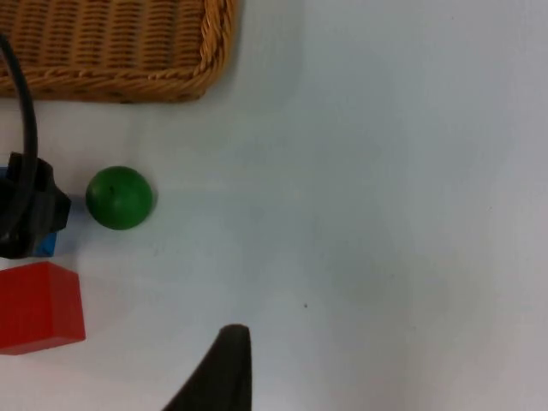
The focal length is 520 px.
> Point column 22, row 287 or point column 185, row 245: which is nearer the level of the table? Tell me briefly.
The one that's lower is point column 185, row 245.
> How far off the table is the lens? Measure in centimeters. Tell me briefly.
The camera is 36.4 cm above the table.
